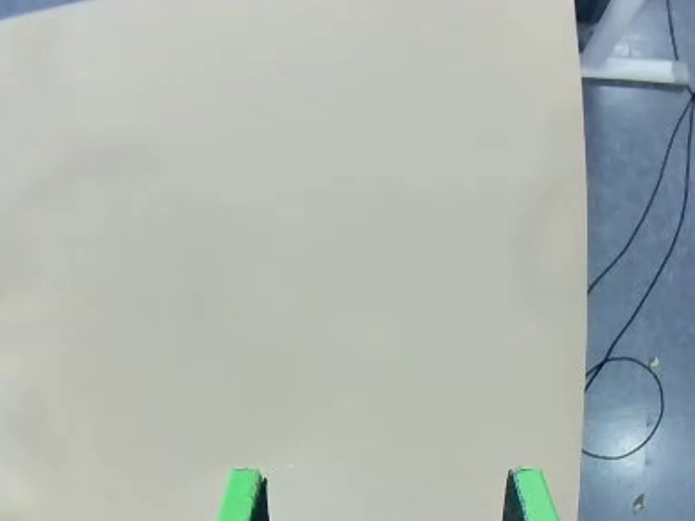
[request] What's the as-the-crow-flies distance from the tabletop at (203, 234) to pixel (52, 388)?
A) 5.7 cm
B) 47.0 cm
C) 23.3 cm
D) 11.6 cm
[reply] C) 23.3 cm
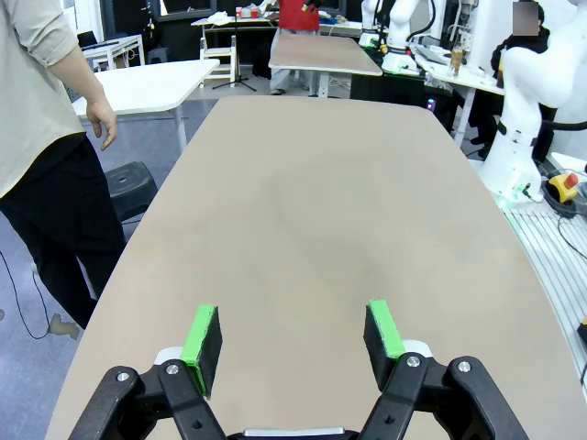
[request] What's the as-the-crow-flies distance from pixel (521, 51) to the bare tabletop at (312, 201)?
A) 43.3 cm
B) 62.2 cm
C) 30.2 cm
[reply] B) 62.2 cm
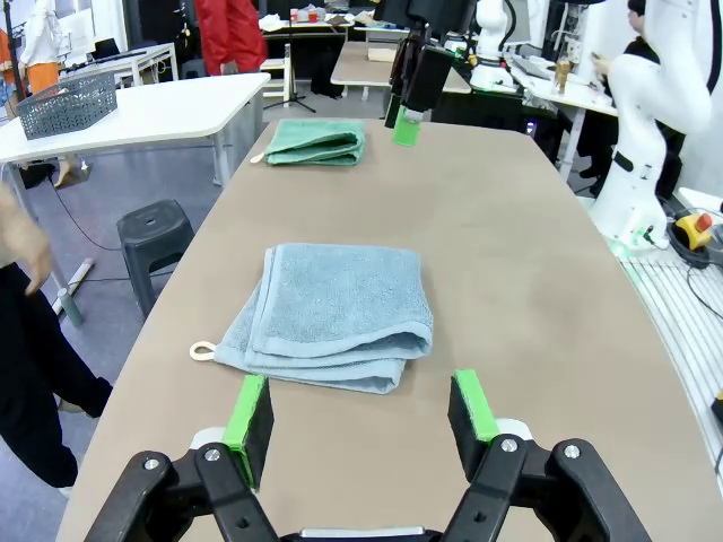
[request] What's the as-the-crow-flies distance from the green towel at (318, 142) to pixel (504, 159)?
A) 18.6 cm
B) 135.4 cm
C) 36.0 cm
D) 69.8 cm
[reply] C) 36.0 cm
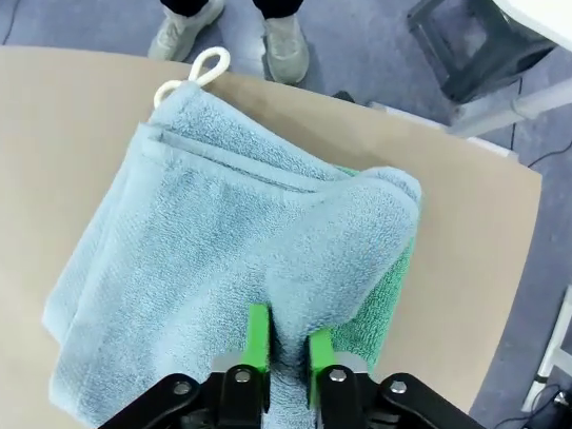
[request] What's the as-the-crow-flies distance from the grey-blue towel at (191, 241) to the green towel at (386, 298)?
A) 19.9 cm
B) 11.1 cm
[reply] B) 11.1 cm
